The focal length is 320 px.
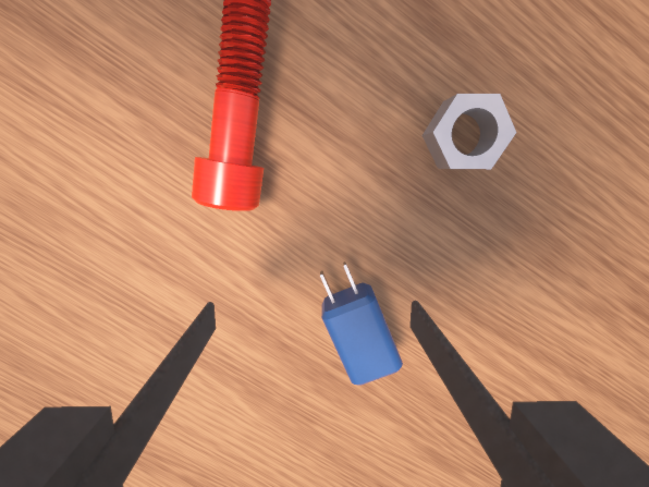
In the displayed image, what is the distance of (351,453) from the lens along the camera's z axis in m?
0.207

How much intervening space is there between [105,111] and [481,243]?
0.672 ft

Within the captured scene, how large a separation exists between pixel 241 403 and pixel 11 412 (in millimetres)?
143

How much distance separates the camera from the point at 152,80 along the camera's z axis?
0.505 feet

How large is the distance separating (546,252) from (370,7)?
15.2 centimetres

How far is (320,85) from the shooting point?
155 millimetres

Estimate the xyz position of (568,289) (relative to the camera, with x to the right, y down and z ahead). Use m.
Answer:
(0.134, 0.025, 0.181)

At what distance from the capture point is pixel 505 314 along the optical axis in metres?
0.184

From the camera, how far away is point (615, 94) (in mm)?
157

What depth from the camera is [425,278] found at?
0.179 meters

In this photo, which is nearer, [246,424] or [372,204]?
[372,204]

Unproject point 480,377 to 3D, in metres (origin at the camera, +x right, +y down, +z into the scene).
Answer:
(0.092, 0.078, 0.194)

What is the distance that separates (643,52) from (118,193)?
0.872ft

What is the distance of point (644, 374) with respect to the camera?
7.63 inches

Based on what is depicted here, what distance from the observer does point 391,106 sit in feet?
0.517

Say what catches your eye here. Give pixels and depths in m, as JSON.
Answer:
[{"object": "nut", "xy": [489, 128], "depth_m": 0.151}, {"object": "plug", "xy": [359, 332], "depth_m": 0.160}, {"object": "bolt", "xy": [235, 101], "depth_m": 0.134}]
